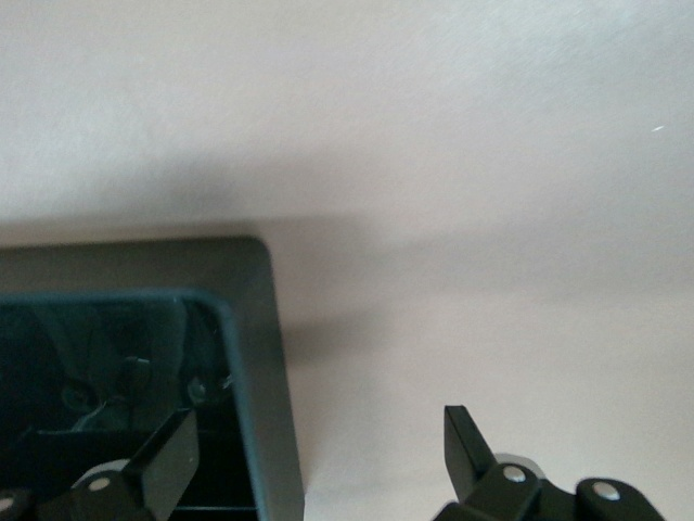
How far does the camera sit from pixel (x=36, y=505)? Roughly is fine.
10 centimeters.
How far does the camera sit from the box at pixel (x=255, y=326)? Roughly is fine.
19 centimeters.
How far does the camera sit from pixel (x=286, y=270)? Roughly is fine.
25 centimeters.
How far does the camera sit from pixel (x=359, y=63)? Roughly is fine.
21 centimeters.
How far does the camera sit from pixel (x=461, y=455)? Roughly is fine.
12 centimeters.
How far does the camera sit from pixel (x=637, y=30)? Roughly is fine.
20 centimeters.
